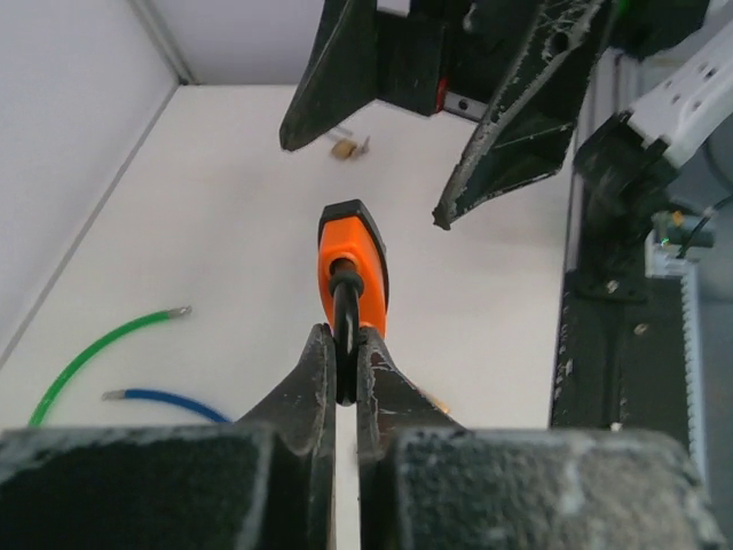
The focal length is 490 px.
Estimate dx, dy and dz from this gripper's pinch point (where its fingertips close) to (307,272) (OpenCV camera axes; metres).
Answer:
(-0.073, -0.022, 0.497)

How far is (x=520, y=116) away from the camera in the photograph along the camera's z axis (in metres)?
0.20

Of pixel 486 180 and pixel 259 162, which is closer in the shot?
pixel 486 180

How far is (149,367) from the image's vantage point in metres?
0.62

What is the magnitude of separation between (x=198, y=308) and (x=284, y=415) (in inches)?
23.93

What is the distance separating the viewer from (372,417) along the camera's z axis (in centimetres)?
8.1

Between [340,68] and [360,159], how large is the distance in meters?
0.49

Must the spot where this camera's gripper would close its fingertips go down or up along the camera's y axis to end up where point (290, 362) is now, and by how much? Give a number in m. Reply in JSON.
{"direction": "down", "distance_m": 0.085}

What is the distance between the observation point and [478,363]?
1.758 feet

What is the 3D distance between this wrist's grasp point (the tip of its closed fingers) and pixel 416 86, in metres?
0.17

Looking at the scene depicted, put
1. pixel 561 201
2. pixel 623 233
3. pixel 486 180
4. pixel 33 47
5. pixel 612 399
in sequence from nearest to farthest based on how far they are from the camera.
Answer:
pixel 486 180 < pixel 612 399 < pixel 623 233 < pixel 561 201 < pixel 33 47

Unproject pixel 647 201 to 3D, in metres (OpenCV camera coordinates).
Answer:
(0.272, -0.072, 0.480)

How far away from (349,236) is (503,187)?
0.10 metres

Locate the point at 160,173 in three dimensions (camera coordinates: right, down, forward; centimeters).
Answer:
(-34.3, -16.9, 81.2)

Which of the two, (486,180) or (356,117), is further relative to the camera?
(356,117)

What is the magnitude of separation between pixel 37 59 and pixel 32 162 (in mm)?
146

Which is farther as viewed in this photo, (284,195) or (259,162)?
(259,162)

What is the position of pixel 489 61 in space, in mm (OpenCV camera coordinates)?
(62, -108, 249)

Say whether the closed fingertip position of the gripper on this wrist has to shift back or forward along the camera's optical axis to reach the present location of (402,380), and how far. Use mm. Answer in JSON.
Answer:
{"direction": "back", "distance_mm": 49}

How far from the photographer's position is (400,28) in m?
0.26

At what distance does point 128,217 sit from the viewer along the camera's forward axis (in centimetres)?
77.2

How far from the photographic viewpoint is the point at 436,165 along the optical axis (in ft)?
2.28

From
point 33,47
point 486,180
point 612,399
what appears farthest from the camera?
point 33,47

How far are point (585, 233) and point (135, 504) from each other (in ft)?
2.01

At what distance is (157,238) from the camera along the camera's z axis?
2.408ft

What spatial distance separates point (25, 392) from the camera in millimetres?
637

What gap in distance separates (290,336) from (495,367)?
0.24m
